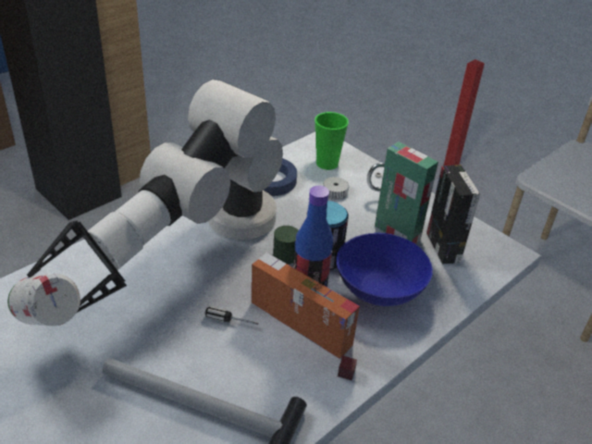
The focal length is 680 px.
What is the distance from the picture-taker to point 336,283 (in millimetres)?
1207

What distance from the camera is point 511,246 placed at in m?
1.315

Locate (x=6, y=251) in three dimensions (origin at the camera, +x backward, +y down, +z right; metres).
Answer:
(-2.500, 0.108, -1.068)

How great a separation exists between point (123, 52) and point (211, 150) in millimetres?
1589

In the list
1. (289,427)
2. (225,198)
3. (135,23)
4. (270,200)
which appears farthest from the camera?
(135,23)

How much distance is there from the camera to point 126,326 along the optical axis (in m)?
1.101

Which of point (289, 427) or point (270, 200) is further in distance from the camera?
point (270, 200)

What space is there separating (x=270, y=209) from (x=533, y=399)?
1.268 meters

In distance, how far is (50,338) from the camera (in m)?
1.074

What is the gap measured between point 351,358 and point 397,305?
16.8 centimetres

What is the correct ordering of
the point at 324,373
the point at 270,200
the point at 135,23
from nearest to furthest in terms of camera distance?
the point at 324,373, the point at 270,200, the point at 135,23

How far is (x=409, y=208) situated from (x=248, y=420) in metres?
0.509

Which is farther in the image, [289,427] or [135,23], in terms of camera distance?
[135,23]

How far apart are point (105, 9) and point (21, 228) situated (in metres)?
0.891

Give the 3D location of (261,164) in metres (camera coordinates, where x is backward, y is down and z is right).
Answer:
(-1.199, -0.102, -0.061)

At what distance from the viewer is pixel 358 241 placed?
4.019ft

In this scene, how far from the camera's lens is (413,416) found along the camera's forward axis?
2037mm

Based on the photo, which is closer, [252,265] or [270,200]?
[252,265]

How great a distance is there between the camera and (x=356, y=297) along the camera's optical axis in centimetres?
118.3

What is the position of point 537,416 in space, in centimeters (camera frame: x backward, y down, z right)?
(-206.2, 59.3, 73.7)

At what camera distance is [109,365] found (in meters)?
1.008

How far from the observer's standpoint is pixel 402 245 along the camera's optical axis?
122.8cm

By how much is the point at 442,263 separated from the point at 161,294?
0.516 m
